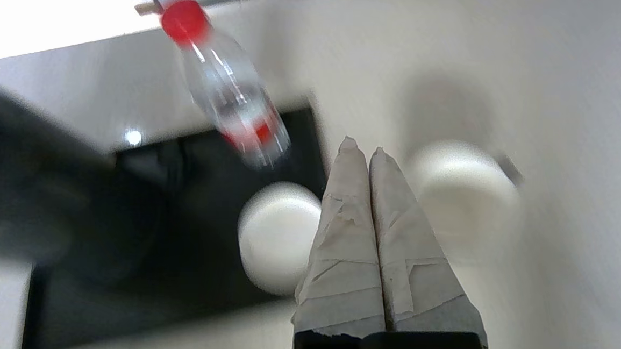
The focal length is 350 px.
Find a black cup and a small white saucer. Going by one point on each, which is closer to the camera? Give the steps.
Black cup: at (71, 199), depth ~ 30.3 cm
Small white saucer: at (279, 233), depth ~ 39.1 cm
Comparison: 30.3 < 39.1
Closer: black cup
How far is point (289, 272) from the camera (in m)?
0.374
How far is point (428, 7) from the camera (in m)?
0.473
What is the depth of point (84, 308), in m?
0.384
